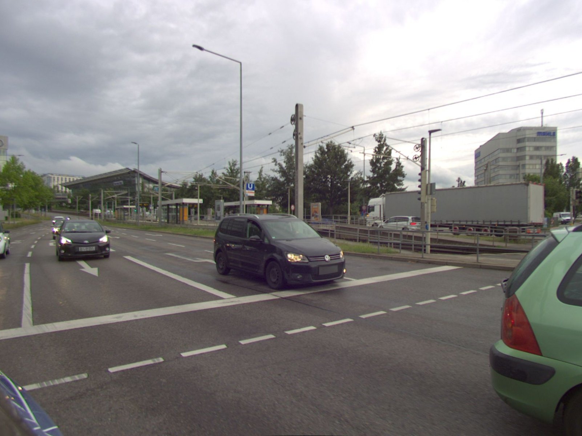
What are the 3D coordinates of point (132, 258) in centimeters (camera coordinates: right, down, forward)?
(-629, 157, 1479)

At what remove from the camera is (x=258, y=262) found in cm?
821

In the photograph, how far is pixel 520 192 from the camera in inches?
1014

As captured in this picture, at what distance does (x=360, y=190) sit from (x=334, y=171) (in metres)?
5.12

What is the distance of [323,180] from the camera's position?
179ft

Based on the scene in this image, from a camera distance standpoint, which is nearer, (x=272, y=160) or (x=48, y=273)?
(x=48, y=273)

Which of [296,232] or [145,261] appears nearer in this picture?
[296,232]

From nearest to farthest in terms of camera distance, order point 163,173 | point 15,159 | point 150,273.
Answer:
point 150,273 < point 163,173 < point 15,159

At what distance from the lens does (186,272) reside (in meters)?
10.9

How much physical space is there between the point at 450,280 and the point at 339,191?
49.7 meters

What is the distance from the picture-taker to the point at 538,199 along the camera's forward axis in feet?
81.3

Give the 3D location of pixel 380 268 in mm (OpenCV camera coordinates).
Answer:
(2733, 1498, 10929)

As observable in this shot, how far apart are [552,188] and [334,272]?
2590cm

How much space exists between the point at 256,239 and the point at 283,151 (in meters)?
59.1

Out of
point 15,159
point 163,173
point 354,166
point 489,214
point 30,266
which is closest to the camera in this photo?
point 30,266

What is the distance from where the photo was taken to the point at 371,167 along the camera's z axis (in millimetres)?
47437

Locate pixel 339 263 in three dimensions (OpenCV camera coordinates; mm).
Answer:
(1058, 956, 7826)

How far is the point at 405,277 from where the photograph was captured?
9.35 meters

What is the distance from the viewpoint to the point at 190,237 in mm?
29063

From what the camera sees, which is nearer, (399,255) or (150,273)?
(150,273)

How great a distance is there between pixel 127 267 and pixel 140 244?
39.0 feet

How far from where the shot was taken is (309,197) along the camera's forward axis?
58.3 meters

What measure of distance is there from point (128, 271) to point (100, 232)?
4.90m
